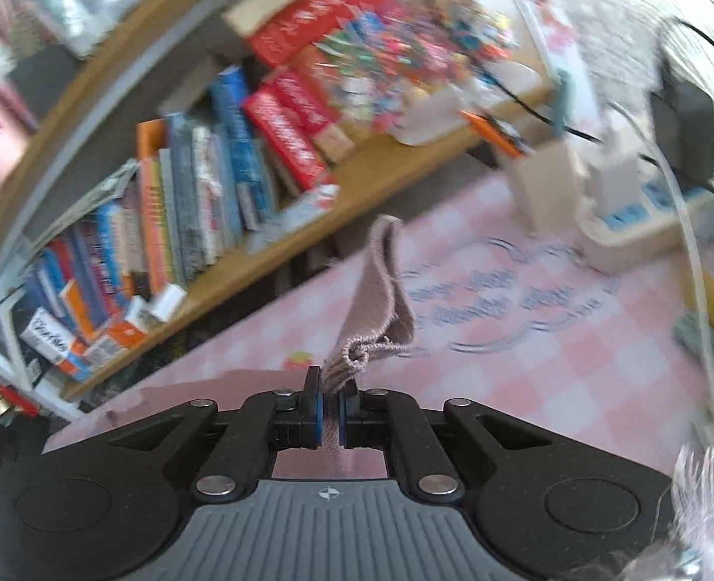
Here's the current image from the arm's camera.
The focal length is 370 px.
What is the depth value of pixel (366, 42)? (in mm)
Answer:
About 317 mm.
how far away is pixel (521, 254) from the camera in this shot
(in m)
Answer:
About 0.278 m from the camera.
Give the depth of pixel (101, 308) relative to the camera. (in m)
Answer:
Estimated at 0.507 m.
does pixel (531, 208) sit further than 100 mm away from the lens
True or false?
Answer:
True.
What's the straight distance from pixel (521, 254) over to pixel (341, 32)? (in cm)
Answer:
Approximately 28.6 cm.
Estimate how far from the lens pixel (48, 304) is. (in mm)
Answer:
I'd say 487 mm.
